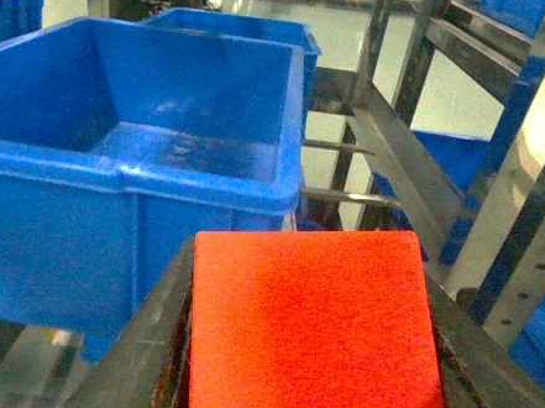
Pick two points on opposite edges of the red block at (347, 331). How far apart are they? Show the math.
Physical size ≈ 3.5 cm
Edge pixels: (192, 331), (431, 331)
Apparent size = 431 − 192 = 239 px
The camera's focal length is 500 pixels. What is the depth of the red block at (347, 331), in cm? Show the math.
Depth = focal length × physical size / apparent size = 500 × 3.5 / 239 = 7.3 cm
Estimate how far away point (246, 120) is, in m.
0.804
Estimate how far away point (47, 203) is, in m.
0.348
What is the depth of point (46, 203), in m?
0.349
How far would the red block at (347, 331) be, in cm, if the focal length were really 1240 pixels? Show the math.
Depth = focal length × physical size / apparent size = 1240 × 3.5 / 239 = 18.2 cm
